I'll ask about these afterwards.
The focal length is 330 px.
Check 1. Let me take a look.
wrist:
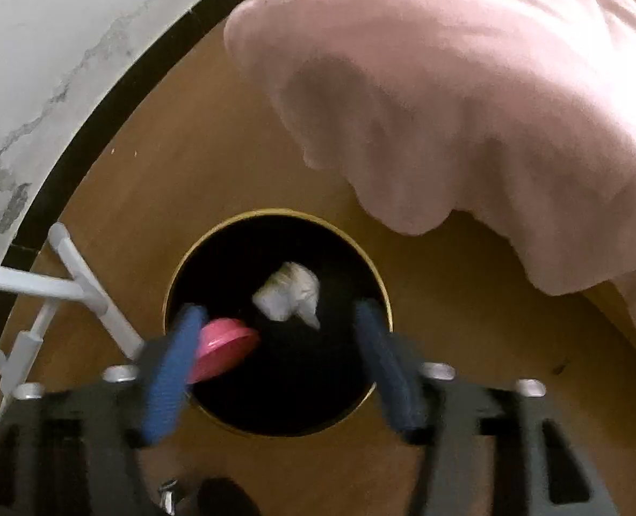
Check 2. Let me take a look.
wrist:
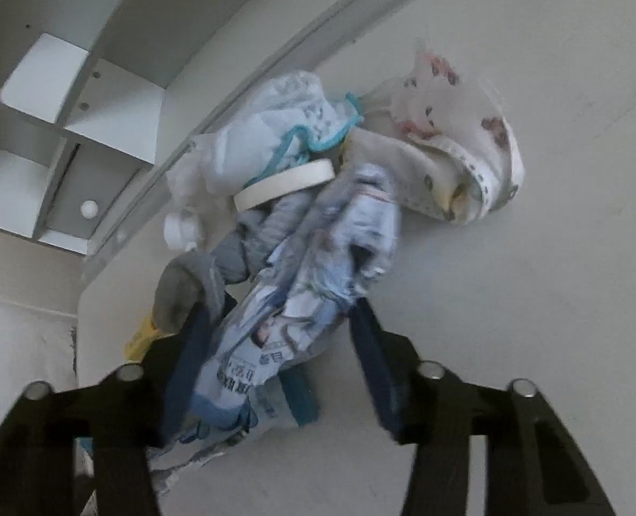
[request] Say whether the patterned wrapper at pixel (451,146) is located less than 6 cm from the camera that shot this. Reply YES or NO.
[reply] NO.
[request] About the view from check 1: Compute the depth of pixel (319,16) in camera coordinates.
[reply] ~17.9 cm.
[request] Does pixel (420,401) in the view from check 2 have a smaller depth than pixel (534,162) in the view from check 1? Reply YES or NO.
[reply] YES.
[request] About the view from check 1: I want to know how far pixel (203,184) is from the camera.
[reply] ~67.9 cm.
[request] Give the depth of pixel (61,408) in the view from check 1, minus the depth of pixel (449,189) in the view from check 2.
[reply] -4.4 cm.
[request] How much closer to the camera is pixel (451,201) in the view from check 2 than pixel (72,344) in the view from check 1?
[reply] 54.2 cm.
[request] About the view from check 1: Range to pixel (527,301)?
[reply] ~55.2 cm.
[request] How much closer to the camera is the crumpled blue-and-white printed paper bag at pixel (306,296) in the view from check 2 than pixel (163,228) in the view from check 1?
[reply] 56.4 cm.
